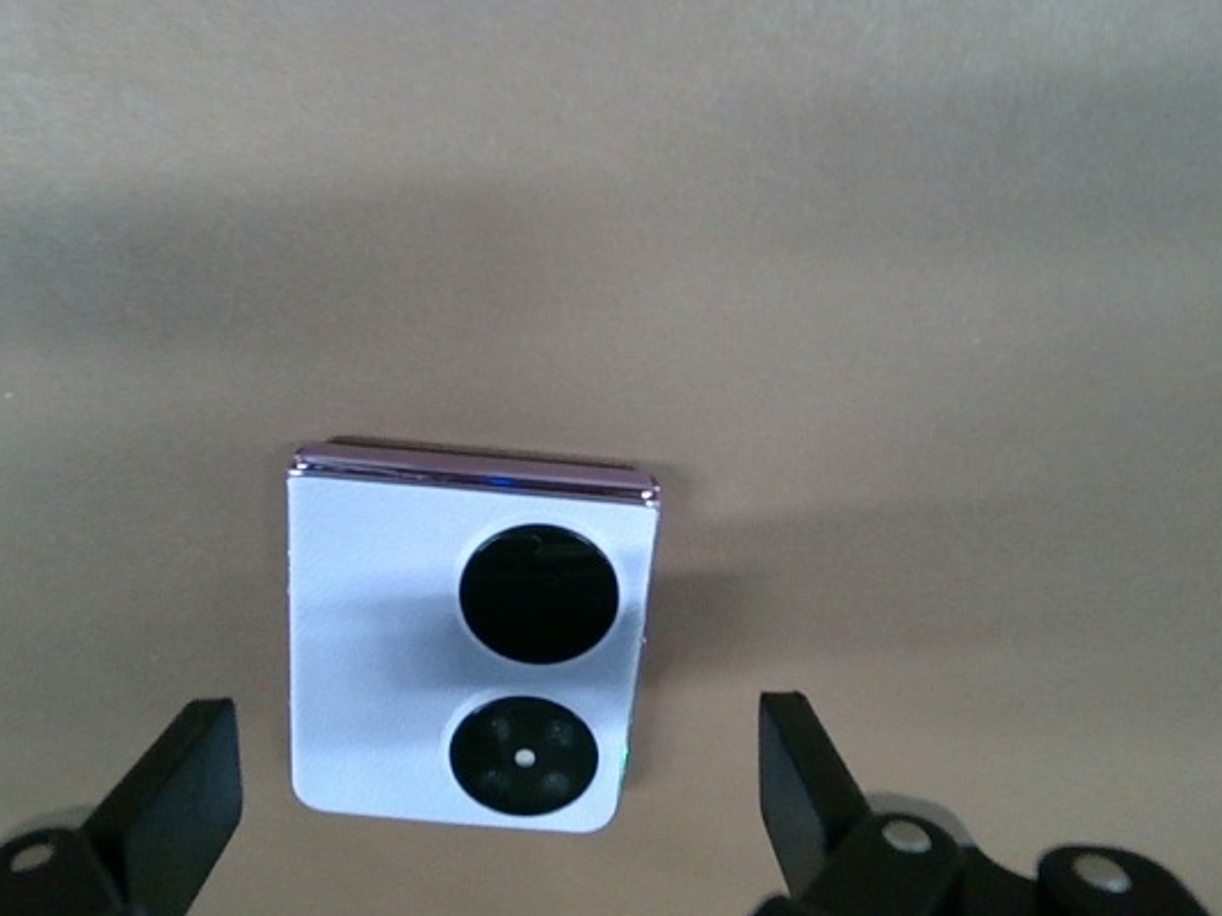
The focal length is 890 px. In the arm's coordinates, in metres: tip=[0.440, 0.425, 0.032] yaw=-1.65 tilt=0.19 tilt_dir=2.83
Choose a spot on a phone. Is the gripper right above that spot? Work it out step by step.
Phone: pixel (467, 636)
Going straight down, the gripper lands at: (506, 669)
Error right in the picture: about -0.008 m
Error up in the picture: about 0.007 m
Picture right, in the arm's axes = (cos(yaw), sin(yaw)) = (cos(-1.65), sin(-1.65)) = (-0.079, -0.997)
Picture up, in the arm's axes = (-sin(yaw), cos(yaw)) = (0.997, -0.079)
Move = error right * picture right + error up * picture up = -0.008 * (-0.079, -0.997) + 0.007 * (0.997, -0.079) = (0.008, 0.007) m
Goal = tip + move = (0.440, 0.425) + (0.008, 0.007) = (0.448, 0.432) m
Length of the move = sqrt(0.008^2 + 0.007^2) = 0.011 m
Lined up (within 0.02 m)? 0.011 < 0.02, so yes
